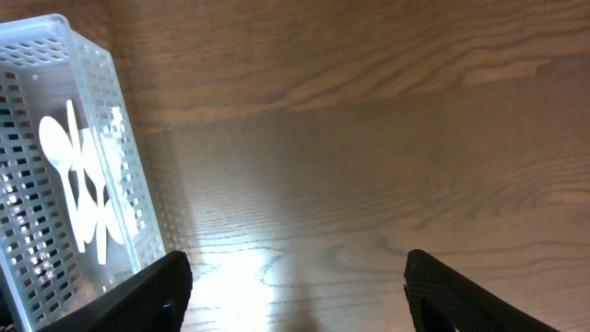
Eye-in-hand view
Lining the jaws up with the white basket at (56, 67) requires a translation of 27.2 cm left and 3.1 cm up.
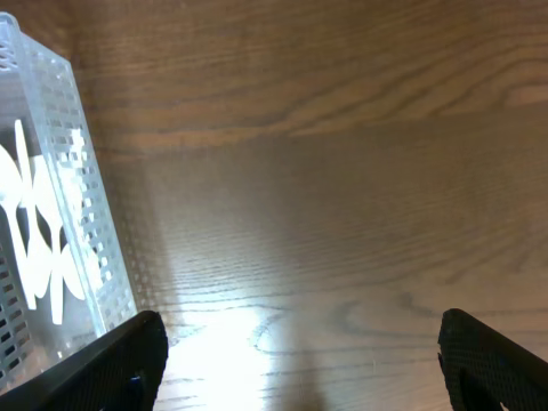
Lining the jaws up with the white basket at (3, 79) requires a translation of 27.1 cm left and 3.5 cm up.
